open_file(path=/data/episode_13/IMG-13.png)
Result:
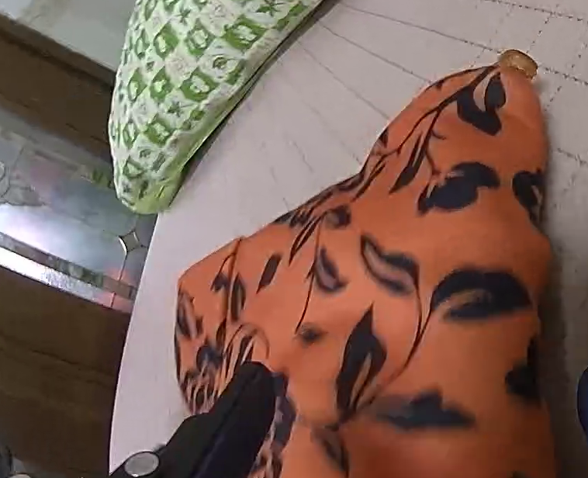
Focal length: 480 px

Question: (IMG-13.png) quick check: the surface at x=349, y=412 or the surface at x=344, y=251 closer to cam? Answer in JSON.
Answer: {"answer": "surface at x=349, y=412"}

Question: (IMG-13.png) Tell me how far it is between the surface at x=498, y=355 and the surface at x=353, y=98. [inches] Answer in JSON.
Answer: {"answer_in": 11.2}

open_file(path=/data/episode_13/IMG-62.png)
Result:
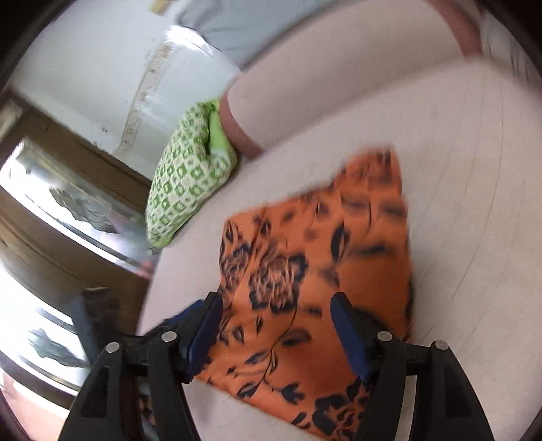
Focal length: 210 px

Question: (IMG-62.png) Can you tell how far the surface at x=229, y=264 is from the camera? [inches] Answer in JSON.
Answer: {"answer_in": 11.2}

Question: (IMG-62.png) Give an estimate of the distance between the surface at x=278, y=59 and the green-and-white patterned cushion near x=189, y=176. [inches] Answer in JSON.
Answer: {"answer_in": 16.4}

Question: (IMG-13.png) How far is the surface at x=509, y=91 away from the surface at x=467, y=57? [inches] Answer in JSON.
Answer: {"answer_in": 4.3}

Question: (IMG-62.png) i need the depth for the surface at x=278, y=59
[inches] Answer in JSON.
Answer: {"answer_in": 14.8}

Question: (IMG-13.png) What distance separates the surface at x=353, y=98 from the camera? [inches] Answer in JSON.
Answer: {"answer_in": 14.3}

